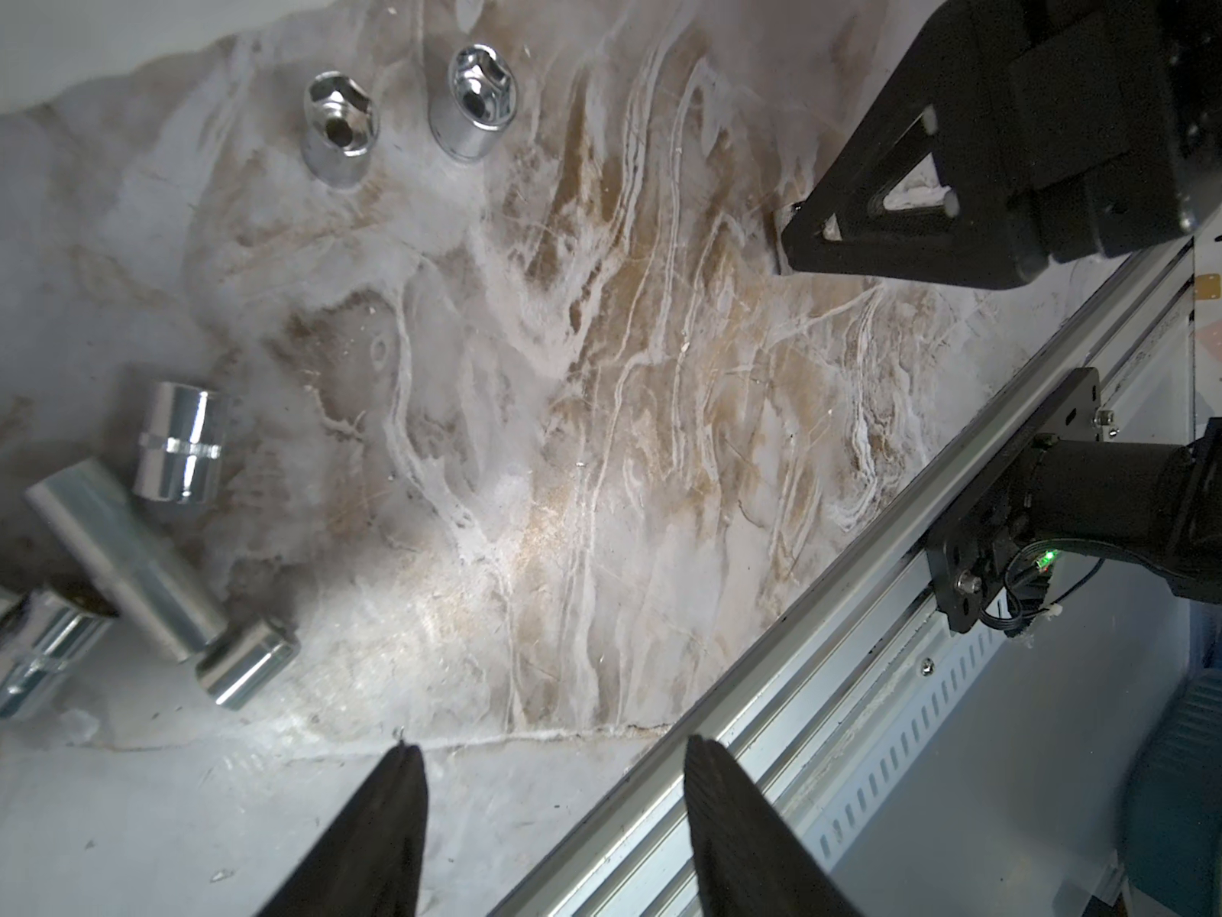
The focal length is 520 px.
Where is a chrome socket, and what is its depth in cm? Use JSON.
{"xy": [340, 135], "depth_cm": 12.7}
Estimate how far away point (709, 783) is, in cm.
8.0
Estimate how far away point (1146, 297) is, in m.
0.39
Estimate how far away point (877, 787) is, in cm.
29.4
